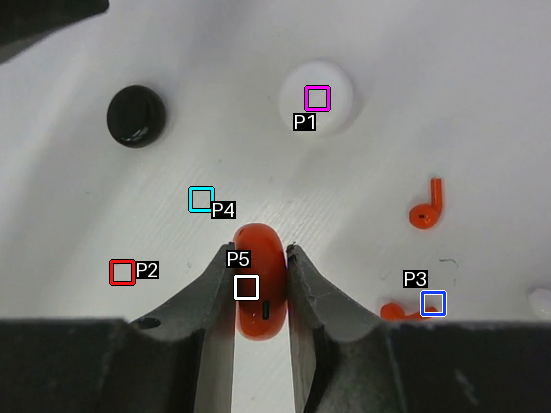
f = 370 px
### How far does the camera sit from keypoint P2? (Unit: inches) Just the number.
11.7

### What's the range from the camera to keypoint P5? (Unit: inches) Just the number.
5.3

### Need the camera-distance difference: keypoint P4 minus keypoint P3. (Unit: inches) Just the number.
2.1

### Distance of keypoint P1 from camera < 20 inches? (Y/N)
Y.

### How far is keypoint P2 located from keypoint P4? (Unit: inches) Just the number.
3.6

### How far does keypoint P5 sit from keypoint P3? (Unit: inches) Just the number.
5.6

